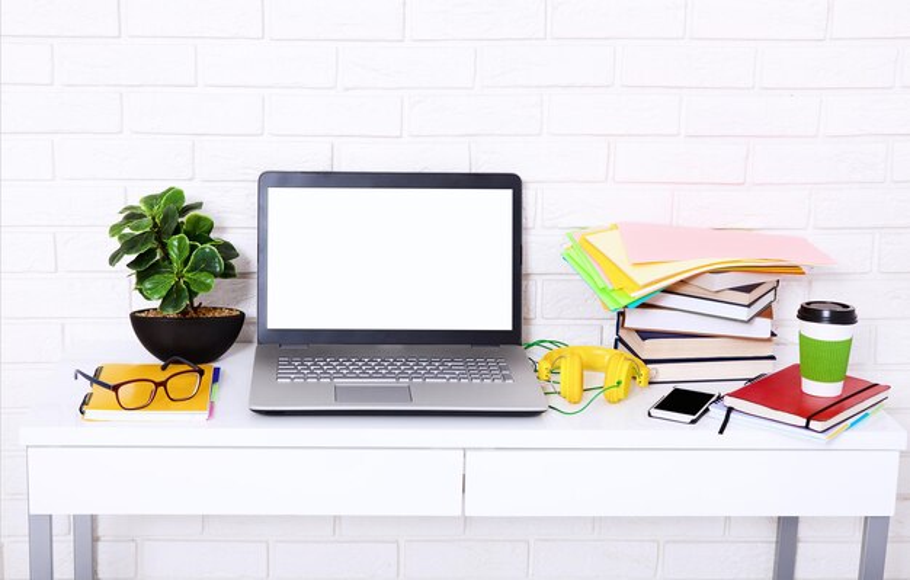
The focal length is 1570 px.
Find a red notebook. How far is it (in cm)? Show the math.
Position in the image: (801, 404)
Edge pixels: (724, 399), (887, 397)
Apparent span = √((887 − 724)² + (399 − 397)²) = 163 px
Actual span ≈ 22.5 cm
Distance = focal length × actual span ÷ apparent span = 1570 × 22.5 ÷ 163 = 216.7 cm
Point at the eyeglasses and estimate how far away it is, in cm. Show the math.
Position in the image: (150, 387)
Edge pixels: (74, 378), (201, 381)
Apparent span = √((201 − 74)² + (381 − 378)²) = 127 px
Actual span ≈ 17.8 cm
Distance = focal length × actual span ÷ apparent span = 1570 × 17.8 ÷ 127 = 220.0 cm
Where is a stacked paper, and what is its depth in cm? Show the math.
Position in the image: (676, 258)
Edge pixels: (566, 260), (822, 252)
Apparent span = √((822 − 566)² + (260 − 252)²) = 256 px
Actual span ≈ 38.1 cm
Distance = focal length × actual span ÷ apparent span = 1570 × 38.1 ÷ 256 = 233.7 cm
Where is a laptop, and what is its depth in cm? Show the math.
Position in the image: (390, 297)
Edge pixels: (259, 279), (521, 314)
Apparent span = √((521 − 259)² + (314 − 279)²) = 264 px
Actual span ≈ 40.4 cm
Distance = focal length × actual span ÷ apparent span = 1570 × 40.4 ÷ 264 = 240.3 cm
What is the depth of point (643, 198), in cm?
253.6
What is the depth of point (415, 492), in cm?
213.9
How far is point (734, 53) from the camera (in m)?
2.492
